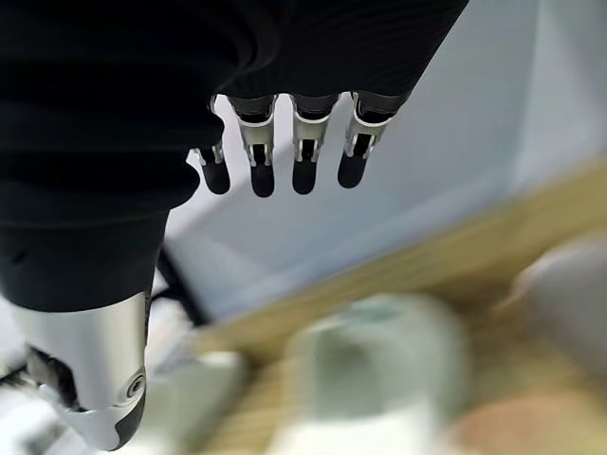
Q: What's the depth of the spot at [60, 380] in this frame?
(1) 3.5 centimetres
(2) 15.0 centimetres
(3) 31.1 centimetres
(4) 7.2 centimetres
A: (4) 7.2 centimetres
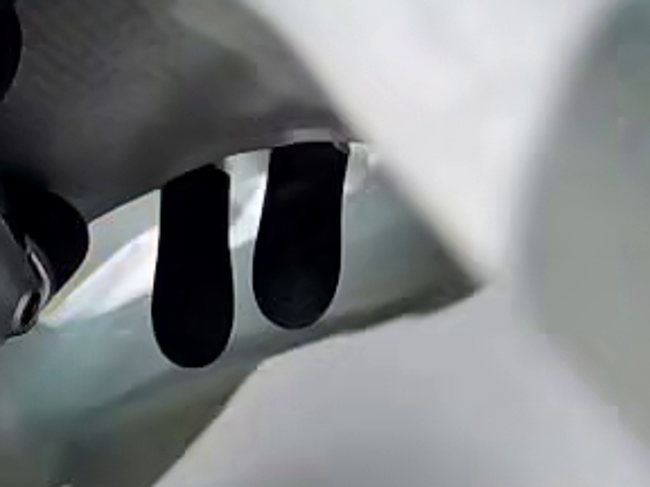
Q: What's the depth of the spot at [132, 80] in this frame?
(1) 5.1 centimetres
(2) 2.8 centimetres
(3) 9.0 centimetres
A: (3) 9.0 centimetres
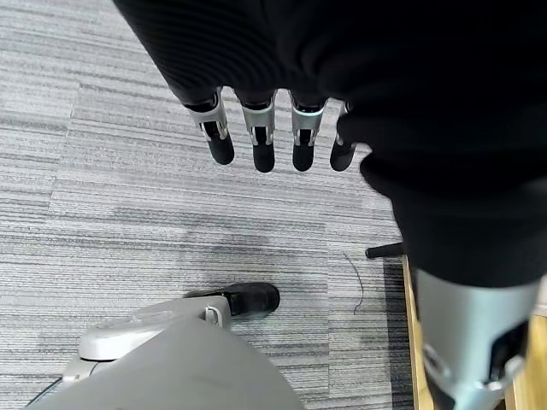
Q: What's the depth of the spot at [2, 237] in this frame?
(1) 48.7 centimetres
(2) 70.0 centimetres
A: (1) 48.7 centimetres
